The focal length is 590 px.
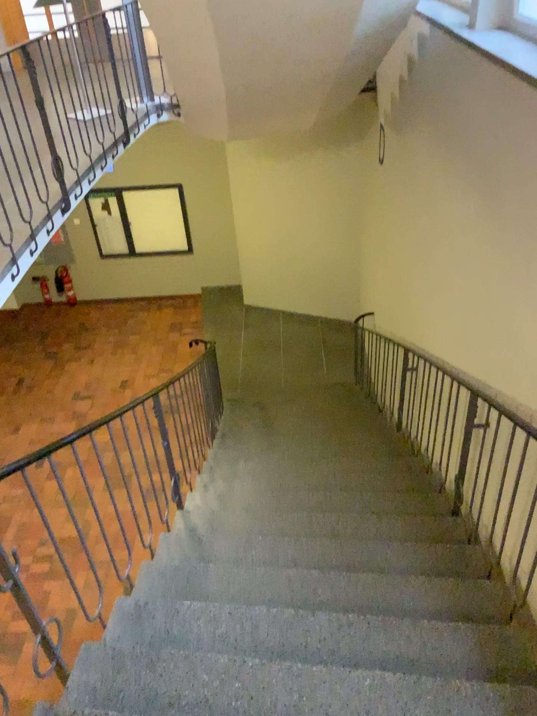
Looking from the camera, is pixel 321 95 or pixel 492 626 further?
pixel 321 95

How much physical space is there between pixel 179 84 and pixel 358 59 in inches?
49.4

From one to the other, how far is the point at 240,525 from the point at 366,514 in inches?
28.5

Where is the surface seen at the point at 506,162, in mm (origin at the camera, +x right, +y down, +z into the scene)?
(1053, -829, 2602)

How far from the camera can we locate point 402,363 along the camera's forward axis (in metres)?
4.80

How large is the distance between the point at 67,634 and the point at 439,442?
8.32ft

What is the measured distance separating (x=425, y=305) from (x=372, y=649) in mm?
2617

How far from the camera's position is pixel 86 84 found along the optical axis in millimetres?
4262

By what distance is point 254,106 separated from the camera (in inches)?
176

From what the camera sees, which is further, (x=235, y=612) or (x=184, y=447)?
(x=184, y=447)

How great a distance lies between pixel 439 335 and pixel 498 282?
1.15m

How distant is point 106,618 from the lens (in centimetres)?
230

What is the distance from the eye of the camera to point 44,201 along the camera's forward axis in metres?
3.55

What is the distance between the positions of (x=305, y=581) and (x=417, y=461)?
2.00m

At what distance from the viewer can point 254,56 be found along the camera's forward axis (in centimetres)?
343

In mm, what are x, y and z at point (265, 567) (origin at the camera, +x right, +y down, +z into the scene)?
(-7, 1012, 2748)

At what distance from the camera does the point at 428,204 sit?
4.02m

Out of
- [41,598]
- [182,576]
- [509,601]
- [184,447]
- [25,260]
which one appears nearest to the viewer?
[41,598]

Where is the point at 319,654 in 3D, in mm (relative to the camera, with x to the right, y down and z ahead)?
(184, 1086, 2107)

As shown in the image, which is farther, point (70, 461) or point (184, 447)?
point (184, 447)

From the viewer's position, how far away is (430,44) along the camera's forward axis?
3.70 m

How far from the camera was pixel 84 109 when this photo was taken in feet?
13.8

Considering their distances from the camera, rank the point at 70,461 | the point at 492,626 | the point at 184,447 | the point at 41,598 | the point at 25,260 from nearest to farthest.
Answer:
1. the point at 41,598
2. the point at 70,461
3. the point at 492,626
4. the point at 25,260
5. the point at 184,447
